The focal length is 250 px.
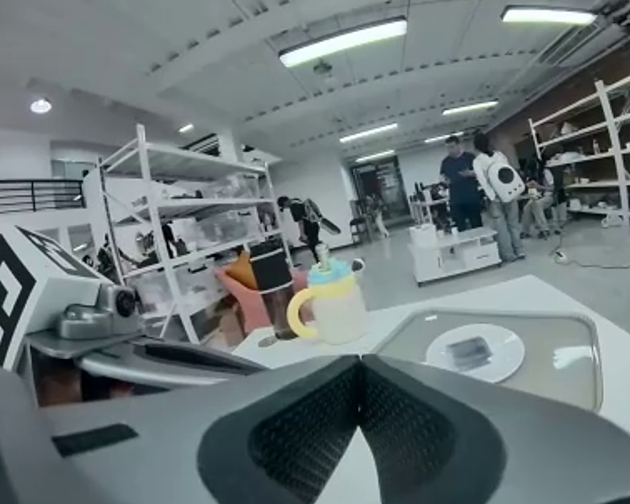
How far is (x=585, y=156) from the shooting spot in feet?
6.575

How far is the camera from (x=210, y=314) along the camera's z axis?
2.057 m

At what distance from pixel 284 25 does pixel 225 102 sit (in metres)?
1.476

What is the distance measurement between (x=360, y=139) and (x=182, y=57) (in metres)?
3.493

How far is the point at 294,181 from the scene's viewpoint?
5132 mm

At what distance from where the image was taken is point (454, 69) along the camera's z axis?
2737mm

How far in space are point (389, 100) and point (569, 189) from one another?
10.827 ft

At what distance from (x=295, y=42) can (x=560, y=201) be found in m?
3.962

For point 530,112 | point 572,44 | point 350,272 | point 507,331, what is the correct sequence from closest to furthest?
point 507,331 < point 350,272 < point 572,44 < point 530,112

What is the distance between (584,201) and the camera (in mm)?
2298

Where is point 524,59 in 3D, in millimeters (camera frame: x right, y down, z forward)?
(3008, -2900, 2300)

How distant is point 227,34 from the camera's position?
5.895ft

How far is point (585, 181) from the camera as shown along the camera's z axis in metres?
2.151

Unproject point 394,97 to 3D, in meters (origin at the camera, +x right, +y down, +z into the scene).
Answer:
(1.239, -2.573, 3.582)

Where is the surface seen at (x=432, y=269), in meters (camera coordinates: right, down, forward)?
(1.183, 0.194, 2.370)

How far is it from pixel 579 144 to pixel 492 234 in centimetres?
234.1

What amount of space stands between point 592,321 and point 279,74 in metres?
3.318

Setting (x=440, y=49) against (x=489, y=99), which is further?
(x=489, y=99)

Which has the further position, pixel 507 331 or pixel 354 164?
pixel 354 164

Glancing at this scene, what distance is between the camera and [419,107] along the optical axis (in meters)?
4.035

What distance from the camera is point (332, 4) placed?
155.6 cm

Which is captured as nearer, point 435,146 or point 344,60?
point 344,60

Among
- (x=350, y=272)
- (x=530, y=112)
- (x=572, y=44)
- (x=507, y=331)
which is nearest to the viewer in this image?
(x=507, y=331)
